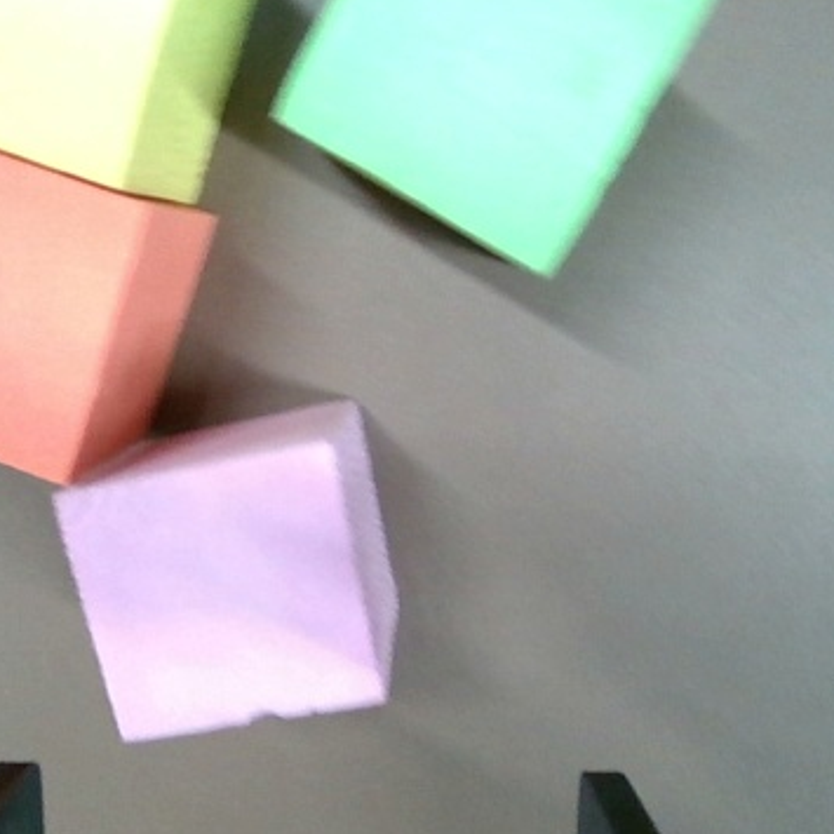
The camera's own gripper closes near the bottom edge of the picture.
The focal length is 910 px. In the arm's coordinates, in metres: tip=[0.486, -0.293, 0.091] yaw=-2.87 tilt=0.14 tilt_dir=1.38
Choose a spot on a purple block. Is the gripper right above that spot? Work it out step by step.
Purple block: at (229, 546)
Going straight down, the gripper lands at: (332, 718)
Offset right in the picture ≈ -0.021 m
Offset up in the picture ≈ 0.040 m
Picture right, in the arm's axes = (cos(yaw), sin(yaw)) = (cos(-2.87), sin(-2.87)) = (-0.963, -0.268)
Picture up, in the arm's axes = (-sin(yaw), cos(yaw)) = (0.268, -0.963)
Move = offset right * picture right + offset up * picture up = -0.021 * (-0.963, -0.268) + 0.040 * (0.268, -0.963) = (0.031, -0.033) m
New position = tip + move = (0.486, -0.293) + (0.031, -0.033) = (0.517, -0.326) m
Length of the move = sqrt(0.031^2 + (-0.033)^2) = 0.045 m
Lined up (within 0.02 m)? 0.045 >= 0.02, so no
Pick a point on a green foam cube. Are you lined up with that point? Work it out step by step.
Green foam cube: at (494, 45)
Going straight down, the gripper lands at: (332, 718)
Offset right in the picture ≈ 0.034 m
Offset up in the picture ≈ 0.137 m
Picture right, in the arm's axes = (cos(yaw), sin(yaw)) = (cos(-2.87), sin(-2.87)) = (-0.963, -0.268)
Picture up, in the arm's axes = (-sin(yaw), cos(yaw)) = (0.268, -0.963)
Move = offset right * picture right + offset up * picture up = 0.034 * (-0.963, -0.268) + 0.137 * (0.268, -0.963) = (0.004, -0.141) m
New position = tip + move = (0.486, -0.293) + (0.004, -0.141) = (0.490, -0.434) m
Length of the move = sqrt(0.004^2 + (-0.141)^2) = 0.141 m
Lined up (within 0.02 m)? 0.141 >= 0.02, so no
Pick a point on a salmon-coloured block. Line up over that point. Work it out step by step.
Salmon-coloured block: at (10, 304)
Going straight down, the gripper lands at: (332, 718)
Offset right in the picture ≈ -0.064 m
Offset up in the picture ≈ 0.091 m
Picture right, in the arm's axes = (cos(yaw), sin(yaw)) = (cos(-2.87), sin(-2.87)) = (-0.963, -0.268)
Picture up, in the arm's axes = (-sin(yaw), cos(yaw)) = (0.268, -0.963)
Move = offset right * picture right + offset up * picture up = -0.064 * (-0.963, -0.268) + 0.091 * (0.268, -0.963) = (0.086, -0.070) m
New position = tip + move = (0.486, -0.293) + (0.086, -0.070) = (0.572, -0.363) m
Length of the move = sqrt(0.086^2 + (-0.070)^2) = 0.111 m
Already lined up (within 0.02 m)? 0.111 >= 0.02, so no
